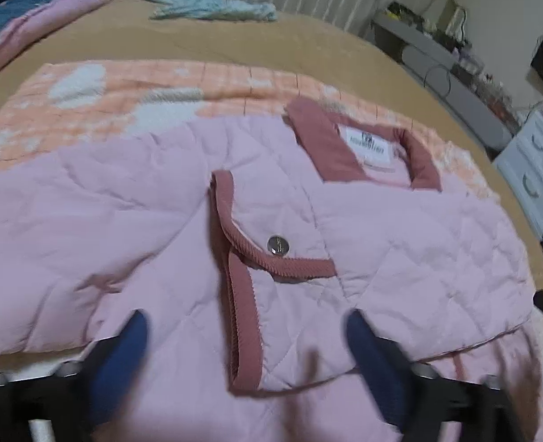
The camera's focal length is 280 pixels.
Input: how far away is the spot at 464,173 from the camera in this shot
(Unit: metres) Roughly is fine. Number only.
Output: 0.49
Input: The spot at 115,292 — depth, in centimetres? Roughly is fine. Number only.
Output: 14
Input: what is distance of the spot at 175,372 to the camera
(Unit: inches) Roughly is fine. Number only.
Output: 5
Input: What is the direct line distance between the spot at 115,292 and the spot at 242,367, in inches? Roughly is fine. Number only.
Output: 3
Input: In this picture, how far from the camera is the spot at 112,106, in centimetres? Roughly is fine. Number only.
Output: 28
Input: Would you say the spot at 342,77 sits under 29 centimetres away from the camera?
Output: no
